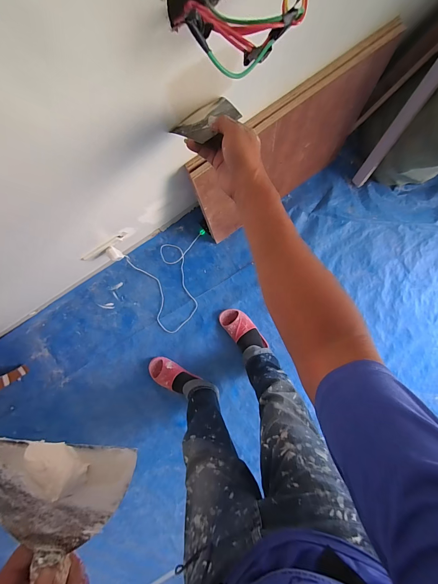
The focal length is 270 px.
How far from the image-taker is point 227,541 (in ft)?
1.654

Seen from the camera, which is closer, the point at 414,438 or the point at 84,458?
the point at 414,438

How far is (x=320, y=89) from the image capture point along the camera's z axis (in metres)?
0.644

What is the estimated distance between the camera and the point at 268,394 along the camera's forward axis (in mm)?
768

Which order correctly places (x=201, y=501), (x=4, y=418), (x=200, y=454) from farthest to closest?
(x=4, y=418) > (x=200, y=454) > (x=201, y=501)

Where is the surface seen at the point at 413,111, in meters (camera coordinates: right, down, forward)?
(0.603, -0.560, 0.843)

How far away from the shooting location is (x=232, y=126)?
1.243ft

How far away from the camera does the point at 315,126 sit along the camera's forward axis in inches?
30.97

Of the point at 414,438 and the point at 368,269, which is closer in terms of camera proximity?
the point at 414,438

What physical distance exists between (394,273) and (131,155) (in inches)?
46.56

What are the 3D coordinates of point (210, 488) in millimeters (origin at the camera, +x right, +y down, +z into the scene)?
(-20, 484, 670)

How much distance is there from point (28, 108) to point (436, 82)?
1.015m

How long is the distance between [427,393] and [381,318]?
44.7cm

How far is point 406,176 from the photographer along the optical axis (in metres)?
0.997

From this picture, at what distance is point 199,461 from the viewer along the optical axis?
775 millimetres

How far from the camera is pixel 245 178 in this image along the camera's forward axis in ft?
1.268

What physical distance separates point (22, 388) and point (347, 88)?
1.555 meters

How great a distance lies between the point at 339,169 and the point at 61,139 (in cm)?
111.4

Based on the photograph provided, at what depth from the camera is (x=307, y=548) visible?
422 mm

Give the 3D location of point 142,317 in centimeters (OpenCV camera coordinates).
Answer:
(-32.8, 10.9, 116.8)

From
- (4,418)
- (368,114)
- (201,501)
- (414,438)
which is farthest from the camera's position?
(4,418)

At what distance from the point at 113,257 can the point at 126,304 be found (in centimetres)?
35.1
